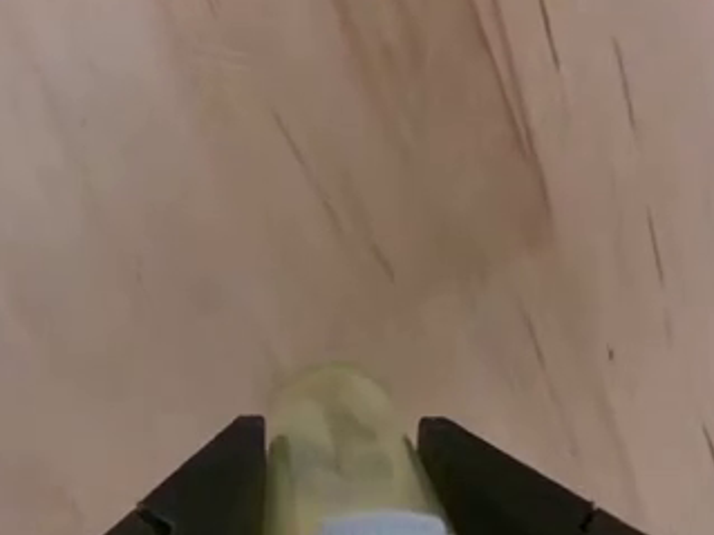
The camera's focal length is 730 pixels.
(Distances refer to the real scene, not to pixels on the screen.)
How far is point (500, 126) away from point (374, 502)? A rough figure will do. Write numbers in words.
seven centimetres
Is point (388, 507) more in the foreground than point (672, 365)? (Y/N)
Y
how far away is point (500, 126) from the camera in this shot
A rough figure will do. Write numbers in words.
twelve centimetres
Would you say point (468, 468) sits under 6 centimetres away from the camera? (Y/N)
N
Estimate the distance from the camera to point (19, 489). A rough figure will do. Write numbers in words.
twelve centimetres
